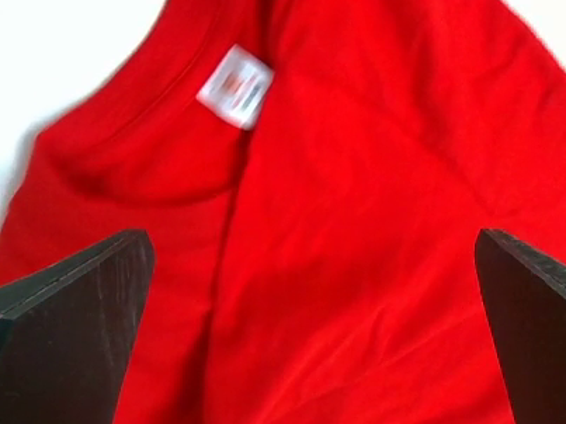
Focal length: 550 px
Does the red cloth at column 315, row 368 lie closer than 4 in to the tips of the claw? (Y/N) N
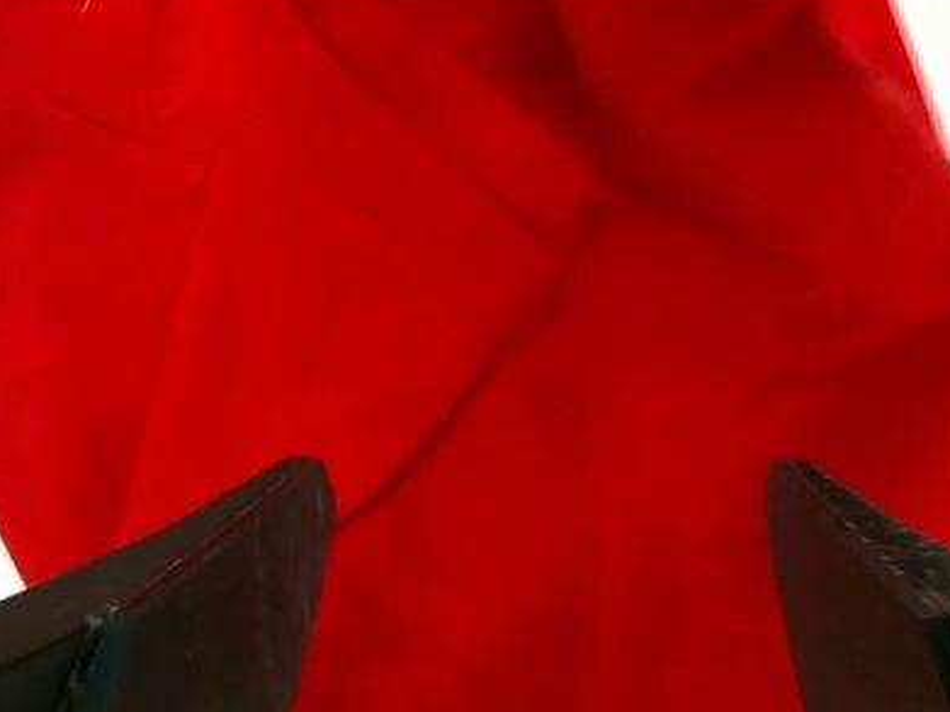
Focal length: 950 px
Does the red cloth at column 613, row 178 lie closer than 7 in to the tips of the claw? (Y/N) Y
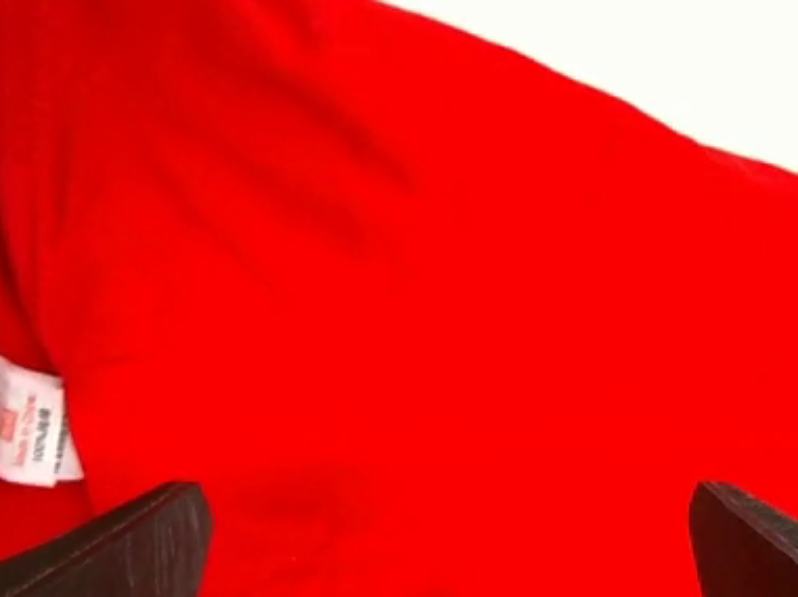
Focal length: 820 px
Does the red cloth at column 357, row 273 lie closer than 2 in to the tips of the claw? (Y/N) N
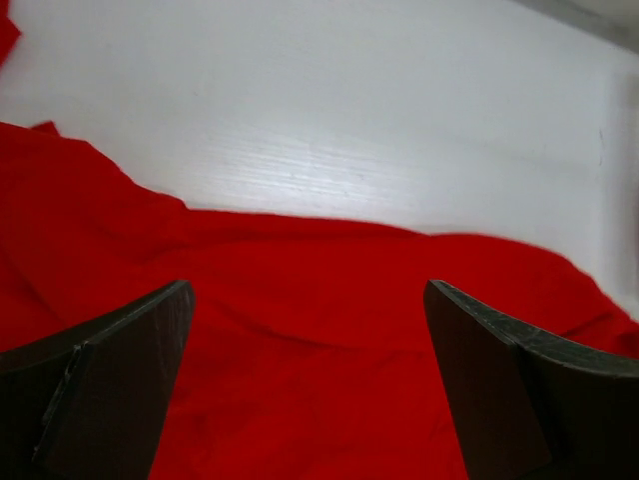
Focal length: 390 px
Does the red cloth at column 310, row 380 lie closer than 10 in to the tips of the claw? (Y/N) Y
